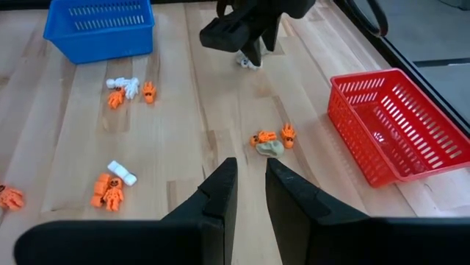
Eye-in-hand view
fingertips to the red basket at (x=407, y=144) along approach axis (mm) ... 199
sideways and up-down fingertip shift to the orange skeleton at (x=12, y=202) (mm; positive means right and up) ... (-240, -99)
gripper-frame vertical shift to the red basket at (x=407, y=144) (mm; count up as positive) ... -73
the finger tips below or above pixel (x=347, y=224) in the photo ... above
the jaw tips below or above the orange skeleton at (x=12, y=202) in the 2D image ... above
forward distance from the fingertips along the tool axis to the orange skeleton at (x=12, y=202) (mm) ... 108
